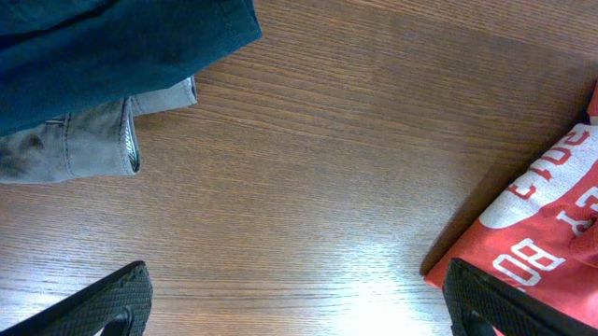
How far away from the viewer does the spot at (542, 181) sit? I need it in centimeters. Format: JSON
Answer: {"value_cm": 26.7}
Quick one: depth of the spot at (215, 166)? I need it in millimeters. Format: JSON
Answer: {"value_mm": 242}
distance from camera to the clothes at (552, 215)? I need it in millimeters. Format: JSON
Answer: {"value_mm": 265}
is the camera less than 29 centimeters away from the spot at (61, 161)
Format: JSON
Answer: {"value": true}
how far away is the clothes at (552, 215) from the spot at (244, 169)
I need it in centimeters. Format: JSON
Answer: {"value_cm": 27.2}
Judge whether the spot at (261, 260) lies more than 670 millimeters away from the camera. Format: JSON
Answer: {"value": false}
